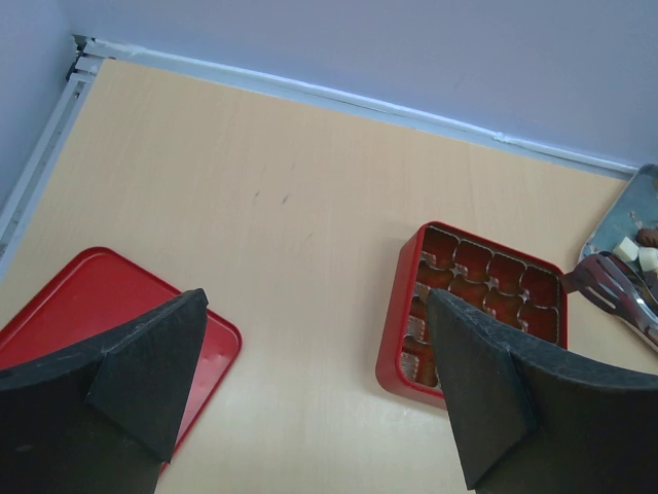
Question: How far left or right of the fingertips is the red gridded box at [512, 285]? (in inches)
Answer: right: 8.6 in

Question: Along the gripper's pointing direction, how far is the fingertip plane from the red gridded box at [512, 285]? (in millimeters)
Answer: 183 mm

